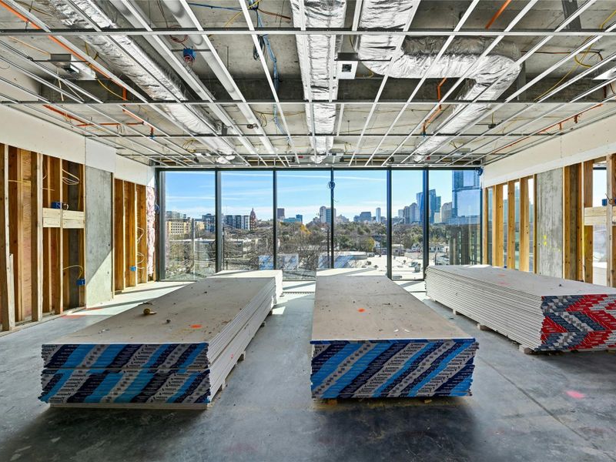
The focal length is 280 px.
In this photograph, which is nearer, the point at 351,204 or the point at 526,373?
the point at 526,373

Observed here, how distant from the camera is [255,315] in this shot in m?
4.22

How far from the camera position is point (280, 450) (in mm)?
2081

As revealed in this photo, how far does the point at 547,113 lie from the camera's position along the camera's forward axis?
4.36 m

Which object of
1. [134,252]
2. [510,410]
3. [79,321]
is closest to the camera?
[510,410]

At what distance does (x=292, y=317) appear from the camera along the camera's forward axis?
5170mm

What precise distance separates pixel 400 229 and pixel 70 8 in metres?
7.78

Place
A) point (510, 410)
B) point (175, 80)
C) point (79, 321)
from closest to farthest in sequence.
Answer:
point (510, 410) < point (175, 80) < point (79, 321)

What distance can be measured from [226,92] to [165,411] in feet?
13.5

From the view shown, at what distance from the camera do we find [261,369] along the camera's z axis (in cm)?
329

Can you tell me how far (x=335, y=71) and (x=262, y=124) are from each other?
2.84 metres

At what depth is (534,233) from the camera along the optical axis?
6.23 meters

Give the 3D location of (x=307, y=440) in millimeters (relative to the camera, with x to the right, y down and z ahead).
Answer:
(4, 1615, 2177)

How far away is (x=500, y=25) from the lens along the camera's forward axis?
3123 mm

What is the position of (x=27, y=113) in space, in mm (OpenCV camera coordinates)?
(-4726, -1986, 5016)

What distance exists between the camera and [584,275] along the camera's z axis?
5112 millimetres

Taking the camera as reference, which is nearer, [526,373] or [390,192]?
[526,373]

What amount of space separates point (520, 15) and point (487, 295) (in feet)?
12.1

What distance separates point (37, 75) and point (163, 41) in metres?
2.32

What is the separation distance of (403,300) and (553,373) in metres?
1.74

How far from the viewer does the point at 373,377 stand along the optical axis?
8.31 feet

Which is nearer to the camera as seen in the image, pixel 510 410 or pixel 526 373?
pixel 510 410

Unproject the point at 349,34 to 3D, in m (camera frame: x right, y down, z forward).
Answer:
(0.38, -1.79, 2.55)
